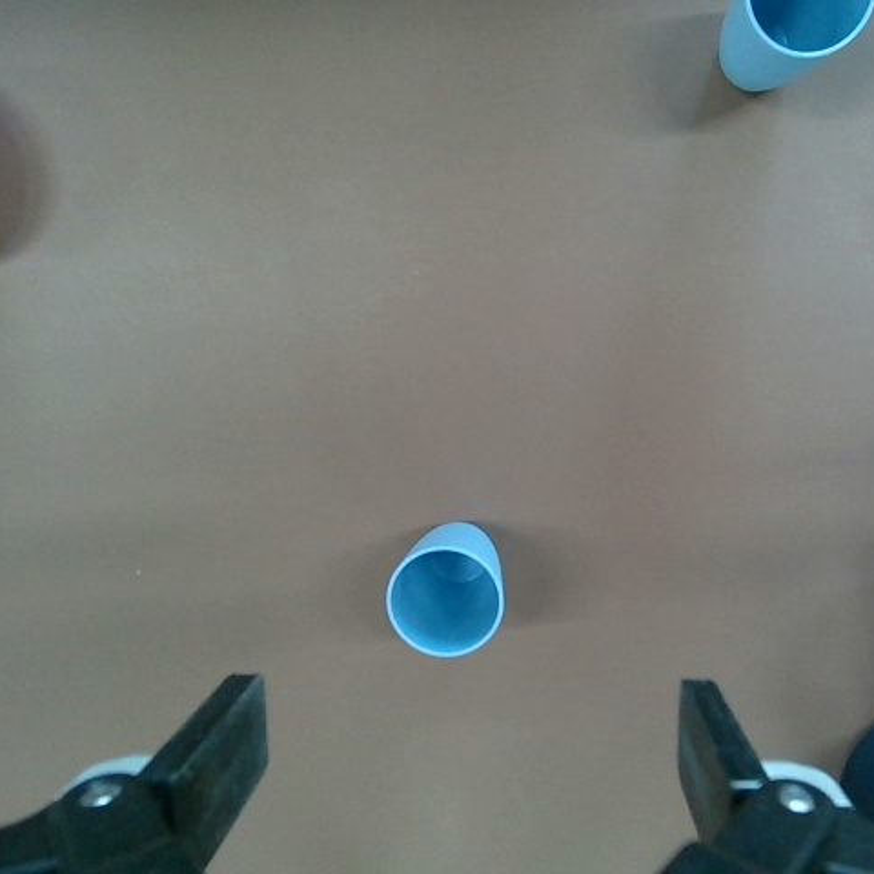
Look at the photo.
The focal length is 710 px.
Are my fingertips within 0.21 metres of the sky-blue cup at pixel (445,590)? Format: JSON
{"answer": false}
